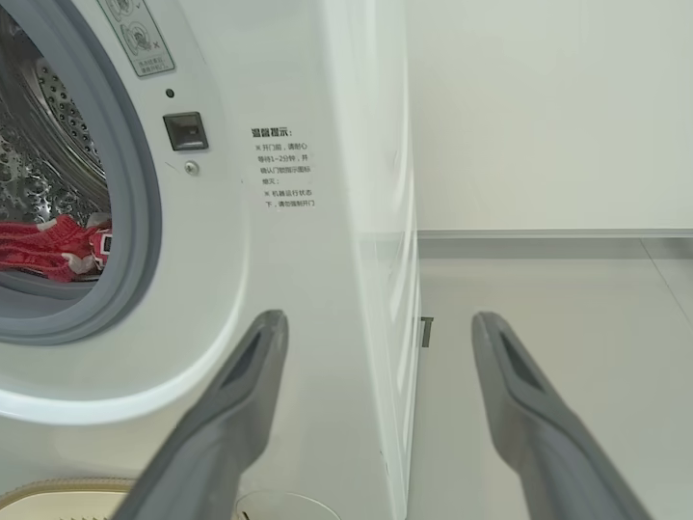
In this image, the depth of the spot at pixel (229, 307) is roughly 34.6 centimetres.
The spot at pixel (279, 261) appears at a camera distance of 30.5 centimetres.
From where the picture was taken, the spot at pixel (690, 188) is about 87.5 centimetres away.
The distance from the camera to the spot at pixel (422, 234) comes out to 101.7 centimetres.
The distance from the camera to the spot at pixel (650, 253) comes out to 100.7 centimetres.
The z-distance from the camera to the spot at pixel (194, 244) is 33.3 centimetres.
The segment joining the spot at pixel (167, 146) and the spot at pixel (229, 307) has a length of 11.5 centimetres.
